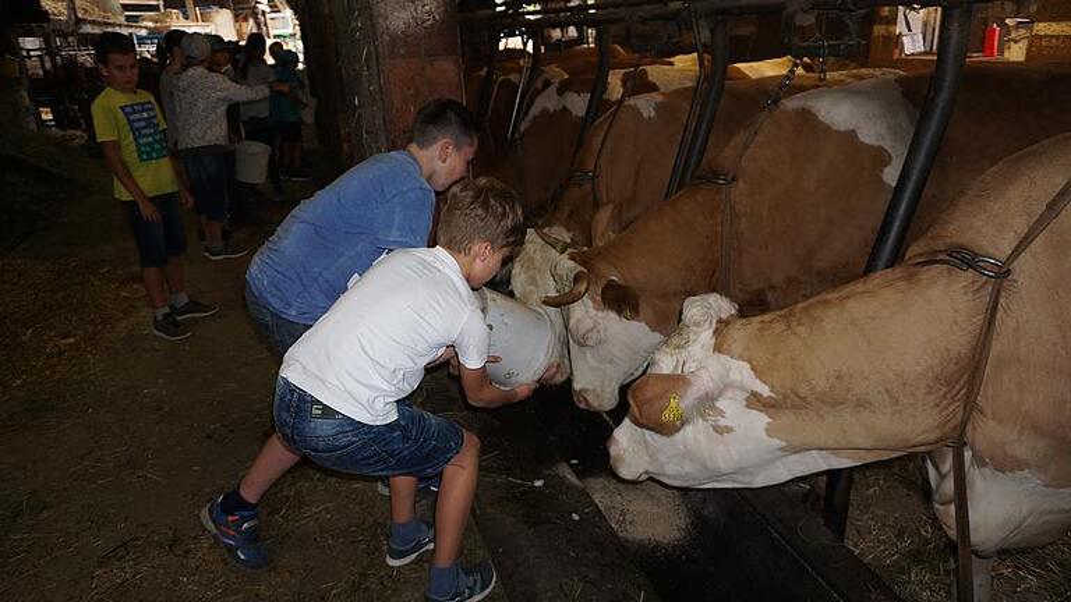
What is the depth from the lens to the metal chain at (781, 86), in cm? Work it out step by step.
Opposite edges: (800, 58), (771, 108)
Actual size across the view ≈ 23.0 cm
Apparent size = √((800 − 771)² + (108 − 58)²) = 58 px
Focal length ≈ 740 px
Depth = focal length × actual size / apparent size = 740 × 23.0 / 58 = 293.4 cm
